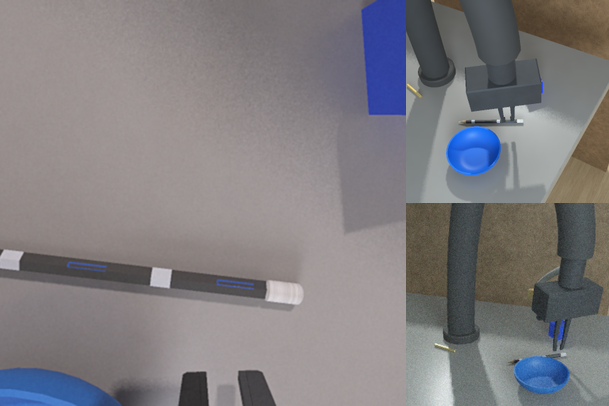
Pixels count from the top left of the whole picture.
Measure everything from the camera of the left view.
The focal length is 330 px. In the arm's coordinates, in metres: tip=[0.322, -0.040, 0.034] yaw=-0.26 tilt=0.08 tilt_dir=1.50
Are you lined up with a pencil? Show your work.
Pencil: at (123, 273)
Going straight down, the gripper lands at: (215, 319)
Gap right in the picture ≈ -0.034 m
Gap up in the picture ≈ 0.024 m
Picture right, in the arm's axes = (cos(yaw), sin(yaw)) = (cos(-0.26), sin(-0.26)) = (0.966, -0.257)
Picture up, in the arm's axes = (-sin(yaw), cos(yaw)) = (0.257, 0.966)
Move = gap right × picture right + gap up × picture up = -0.034 × (0.966, -0.257) + 0.024 × (0.257, 0.966) = (-0.027, 0.032) m
New position = tip + move = (0.322, -0.040) + (-0.027, 0.032) = (0.295, -0.008) m
Length of the move = √((-0.027)² + 0.032²) = 0.042 m
Lined up (within 0.02 m)? 0.042 ≥ 0.02, so no
